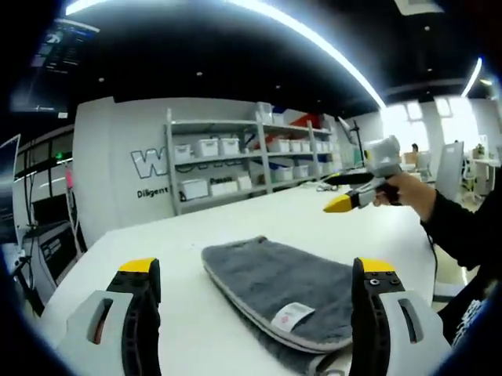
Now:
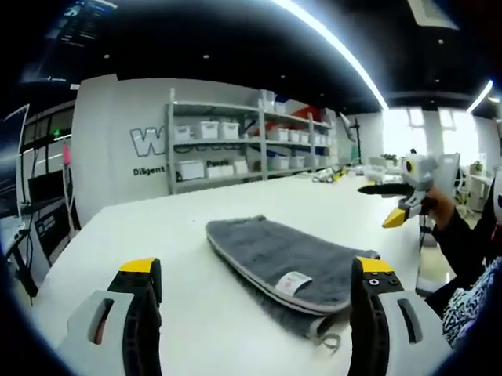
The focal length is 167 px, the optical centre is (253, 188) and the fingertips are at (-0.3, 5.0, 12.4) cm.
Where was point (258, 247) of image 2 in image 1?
[256, 273]
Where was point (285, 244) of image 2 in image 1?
[284, 268]
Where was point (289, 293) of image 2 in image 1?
[286, 329]
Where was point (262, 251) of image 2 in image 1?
[260, 279]
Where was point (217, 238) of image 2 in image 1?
[213, 265]
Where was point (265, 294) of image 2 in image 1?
[260, 329]
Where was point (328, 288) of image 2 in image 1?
[331, 323]
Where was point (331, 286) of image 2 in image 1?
[334, 319]
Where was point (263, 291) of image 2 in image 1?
[258, 325]
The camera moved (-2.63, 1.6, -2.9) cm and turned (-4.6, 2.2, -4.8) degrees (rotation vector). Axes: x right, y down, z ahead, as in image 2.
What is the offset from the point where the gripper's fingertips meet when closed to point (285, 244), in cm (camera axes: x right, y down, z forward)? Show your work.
Same point in image 1: (284, 268)
Lens distortion: too large to triangulate
Depth ≈ 30.9 cm
Right of the camera ≈ 6.2 cm
Down from the camera ≈ 11.0 cm
Offset = (right, down, depth) − fingertips = (6.2, 11.0, 30.9) − (-0.3, 5.0, 12.4) = (6.5, 6.0, 18.5) cm
Between the fingers? no
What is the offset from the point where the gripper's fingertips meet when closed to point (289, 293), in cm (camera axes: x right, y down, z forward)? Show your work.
Same point in image 1: (286, 329)
Lens distortion: large, but it mostly cancels out here
Without the rotation = (286, 329) rotated by (4.6, -2.2, 4.8) degrees = (267, 309)
Shift in x = 267 − 289 = -22 px
Pixels from centre = 267 − 253 = 14 px
Depth = (focal length × move right − pixels from centre × move ahead) / shift = (167 × (-2.63) − 14 × (-2.9)) / (-22) = (-439.21 − (-40.6)) / (-22) = -398.61 / (-22) = 18.1 cm
Right of the camera ≈ 4.7 cm
Down from the camera ≈ 13.7 cm
Offset = (right, down, depth) − fingertips = (4.7, 13.7, 18.1) − (-0.3, 5.0, 12.4) = (5.0, 8.7, 5.7) cm
Between the fingers? no
